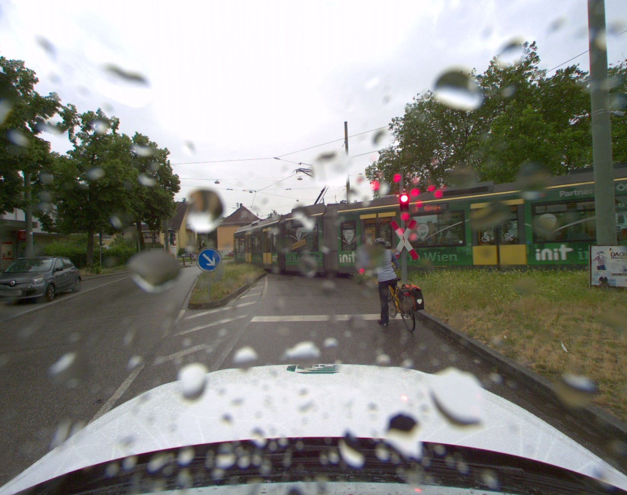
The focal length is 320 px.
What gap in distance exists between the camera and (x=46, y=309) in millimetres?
9708

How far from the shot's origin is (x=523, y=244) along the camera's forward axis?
33.8 feet

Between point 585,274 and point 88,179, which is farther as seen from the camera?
point 88,179

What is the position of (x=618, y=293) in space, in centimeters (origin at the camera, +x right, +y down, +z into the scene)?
(596, 89, 634)

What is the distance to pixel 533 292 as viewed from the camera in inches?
265

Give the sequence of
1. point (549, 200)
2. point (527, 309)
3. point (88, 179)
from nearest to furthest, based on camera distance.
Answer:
point (527, 309), point (549, 200), point (88, 179)

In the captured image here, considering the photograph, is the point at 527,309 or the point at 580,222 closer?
the point at 527,309

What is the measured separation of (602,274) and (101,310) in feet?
40.9

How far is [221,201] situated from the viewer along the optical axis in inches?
346

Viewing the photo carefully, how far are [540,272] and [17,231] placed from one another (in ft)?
102

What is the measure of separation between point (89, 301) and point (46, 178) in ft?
51.0

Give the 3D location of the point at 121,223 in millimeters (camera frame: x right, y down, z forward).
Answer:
(-18754, -2281, 30659)

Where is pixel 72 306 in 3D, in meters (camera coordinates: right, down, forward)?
(-7.53, 1.82, 9.79)

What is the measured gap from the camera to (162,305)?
8.38 m

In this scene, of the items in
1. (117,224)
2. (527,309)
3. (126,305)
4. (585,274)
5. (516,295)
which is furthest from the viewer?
(117,224)

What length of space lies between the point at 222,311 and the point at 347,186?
19.7 m

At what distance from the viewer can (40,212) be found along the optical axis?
21.0 metres

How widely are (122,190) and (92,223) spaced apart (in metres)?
3.15

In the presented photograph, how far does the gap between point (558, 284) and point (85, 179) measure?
24705mm

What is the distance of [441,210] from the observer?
1174cm

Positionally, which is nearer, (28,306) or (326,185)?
(28,306)

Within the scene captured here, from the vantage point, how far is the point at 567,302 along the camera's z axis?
20.8 ft

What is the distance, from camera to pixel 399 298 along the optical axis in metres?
5.82
